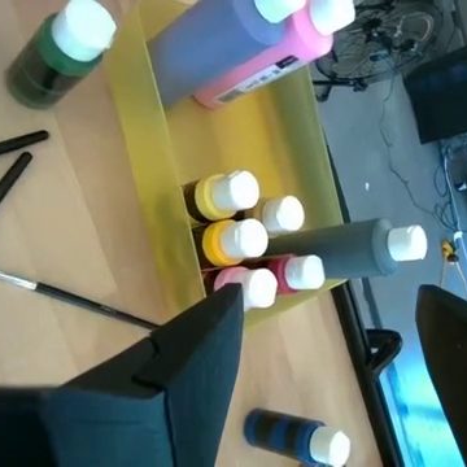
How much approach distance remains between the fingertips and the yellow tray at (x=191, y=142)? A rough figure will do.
About 29 centimeters.
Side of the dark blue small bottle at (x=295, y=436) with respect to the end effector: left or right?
Left.
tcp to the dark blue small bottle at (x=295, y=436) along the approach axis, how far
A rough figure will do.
About 17 centimeters.
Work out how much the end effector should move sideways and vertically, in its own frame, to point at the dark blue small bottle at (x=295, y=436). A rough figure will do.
Left by 1 centimeter and down by 23 centimeters.
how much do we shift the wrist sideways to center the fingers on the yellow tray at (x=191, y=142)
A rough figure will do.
Left by 11 centimeters.
